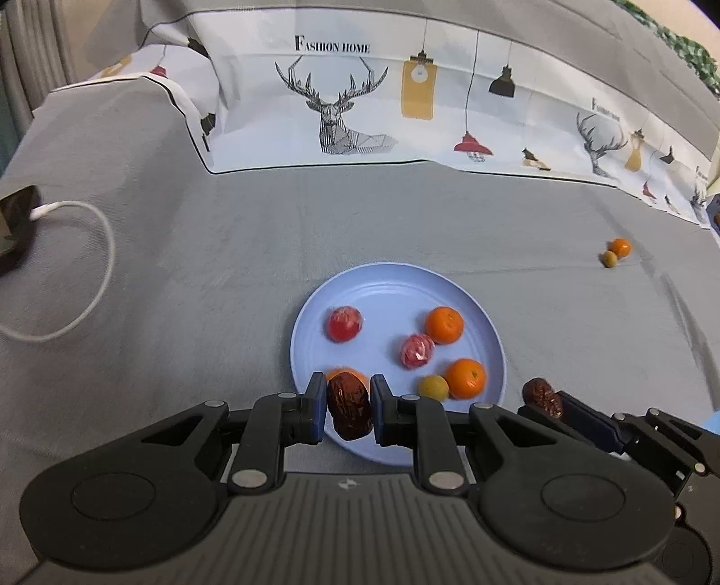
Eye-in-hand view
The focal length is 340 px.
How far back from the lens is pixel (544, 360)? In mm, please. Reply in plain English.
Answer:
Pixel (544, 360) lies at roughly 322 millimetres from the camera.
Find the depth of pixel (298, 431). In mm, please. Reply in plain English.
Answer:
From where the picture was taken, pixel (298, 431) is about 95 millimetres away.
How far back from the lens is pixel (134, 212)? In mm, please. Reply in plain English.
Answer:
The z-distance from the camera to pixel (134, 212) is 253 millimetres.
Which of the two, pixel (608, 302) or pixel (145, 397), is further from the camera? Reply in plain English.
Answer:
Of pixel (608, 302) and pixel (145, 397), the one farther from the camera is pixel (608, 302).
What is the distance between the camera and pixel (141, 123)? In mm, please. Reply in plain English.
Answer:
The depth at pixel (141, 123) is 267 millimetres.
Depth estimate for pixel (588, 285), please. In mm, please. Reply in plain English.
Answer:
The image puts pixel (588, 285) at a depth of 396 millimetres.
